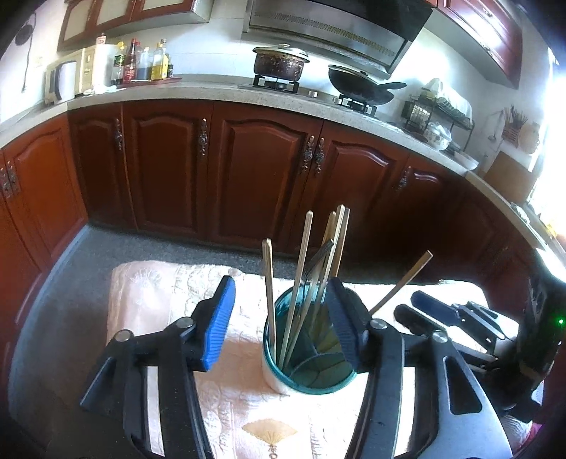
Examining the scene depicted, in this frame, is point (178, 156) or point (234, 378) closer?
point (234, 378)

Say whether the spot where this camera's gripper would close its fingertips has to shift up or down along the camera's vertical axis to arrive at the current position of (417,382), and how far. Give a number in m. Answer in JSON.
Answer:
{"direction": "down", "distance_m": 0.027}

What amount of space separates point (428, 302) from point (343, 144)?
0.722 meters

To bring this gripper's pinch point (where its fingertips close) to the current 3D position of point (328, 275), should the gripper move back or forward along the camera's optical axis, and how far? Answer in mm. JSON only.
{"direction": "forward", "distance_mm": 103}

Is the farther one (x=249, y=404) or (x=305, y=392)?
(x=249, y=404)

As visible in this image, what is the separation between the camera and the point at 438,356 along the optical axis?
0.057 meters

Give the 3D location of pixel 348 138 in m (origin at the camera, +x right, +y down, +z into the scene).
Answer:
(0.260, -0.348, 0.741)

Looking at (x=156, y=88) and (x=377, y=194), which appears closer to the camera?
(x=156, y=88)

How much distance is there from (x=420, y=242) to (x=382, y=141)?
2.278 ft

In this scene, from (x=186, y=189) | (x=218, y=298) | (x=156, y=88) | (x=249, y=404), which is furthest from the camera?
(x=186, y=189)

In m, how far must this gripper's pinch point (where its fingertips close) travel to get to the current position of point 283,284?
0.219

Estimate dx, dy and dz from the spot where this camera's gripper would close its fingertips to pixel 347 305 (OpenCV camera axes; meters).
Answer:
(0.032, 0.000, -0.035)

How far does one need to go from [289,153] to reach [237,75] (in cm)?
71.0

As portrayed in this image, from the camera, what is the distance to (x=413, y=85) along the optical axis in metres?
0.969

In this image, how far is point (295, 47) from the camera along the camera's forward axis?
89.5 centimetres

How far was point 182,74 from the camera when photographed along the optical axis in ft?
3.142

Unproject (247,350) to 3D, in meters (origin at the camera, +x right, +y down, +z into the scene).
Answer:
(-0.047, 0.175, 0.283)

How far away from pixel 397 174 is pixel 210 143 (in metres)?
0.780

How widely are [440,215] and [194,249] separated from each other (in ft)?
4.463

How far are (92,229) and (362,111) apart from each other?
1.671m

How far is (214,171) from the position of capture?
82.3 centimetres

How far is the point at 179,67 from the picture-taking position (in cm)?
93.3

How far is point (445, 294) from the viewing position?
390mm

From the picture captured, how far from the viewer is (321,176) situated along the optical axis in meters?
0.844

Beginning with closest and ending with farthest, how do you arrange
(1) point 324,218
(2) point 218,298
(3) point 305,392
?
(2) point 218,298 → (3) point 305,392 → (1) point 324,218

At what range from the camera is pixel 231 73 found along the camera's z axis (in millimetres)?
1002

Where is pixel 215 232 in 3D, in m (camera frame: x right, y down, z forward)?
(-0.312, 0.006, 1.025)
